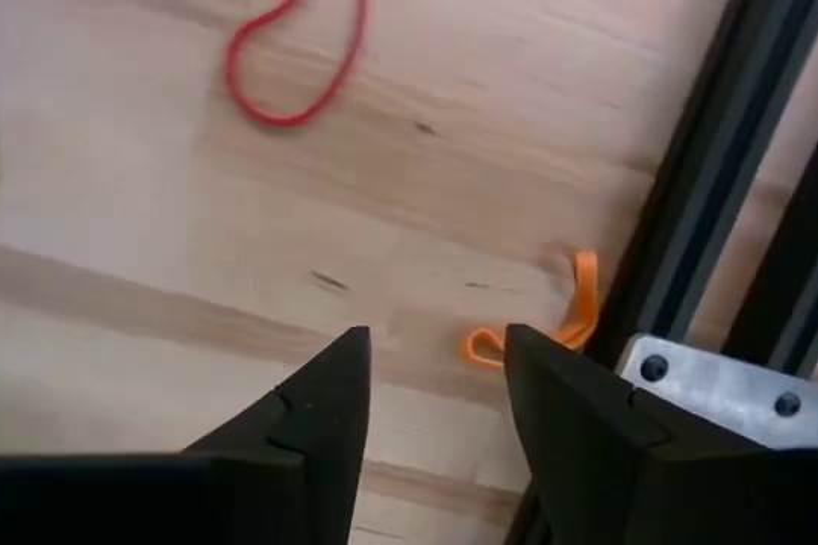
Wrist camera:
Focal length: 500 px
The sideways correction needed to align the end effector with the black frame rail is 0.087 m to the right.
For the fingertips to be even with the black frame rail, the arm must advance 0.059 m.
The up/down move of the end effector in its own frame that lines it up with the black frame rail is 0.032 m up.
